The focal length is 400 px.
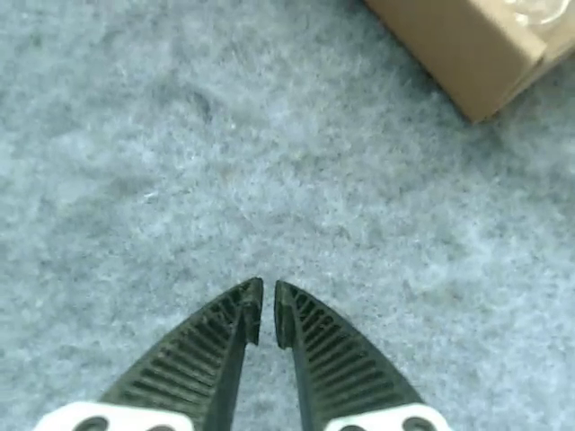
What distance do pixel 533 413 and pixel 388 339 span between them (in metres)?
0.050

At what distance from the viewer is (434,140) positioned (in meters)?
0.142

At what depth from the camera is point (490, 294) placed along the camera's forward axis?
0.134 metres

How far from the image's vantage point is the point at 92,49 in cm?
15.5

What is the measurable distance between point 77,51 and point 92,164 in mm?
46

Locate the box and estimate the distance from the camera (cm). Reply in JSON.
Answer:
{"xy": [463, 50], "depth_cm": 11.9}

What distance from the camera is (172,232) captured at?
0.468 feet

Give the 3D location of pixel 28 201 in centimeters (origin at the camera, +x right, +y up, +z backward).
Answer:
(-9.7, 0.5, -14.6)

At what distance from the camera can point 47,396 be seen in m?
0.137

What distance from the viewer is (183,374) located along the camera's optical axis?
86 mm

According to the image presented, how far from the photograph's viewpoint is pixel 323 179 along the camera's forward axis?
14.2 cm

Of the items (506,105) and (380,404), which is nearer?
(380,404)

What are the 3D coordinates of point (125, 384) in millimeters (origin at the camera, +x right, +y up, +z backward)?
(-34, -34, -81)

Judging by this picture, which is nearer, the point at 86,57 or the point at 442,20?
the point at 442,20

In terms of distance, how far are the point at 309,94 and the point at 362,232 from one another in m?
0.054

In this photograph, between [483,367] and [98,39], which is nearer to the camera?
[483,367]

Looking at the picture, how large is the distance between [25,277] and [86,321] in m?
0.028

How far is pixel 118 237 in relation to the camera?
143 mm
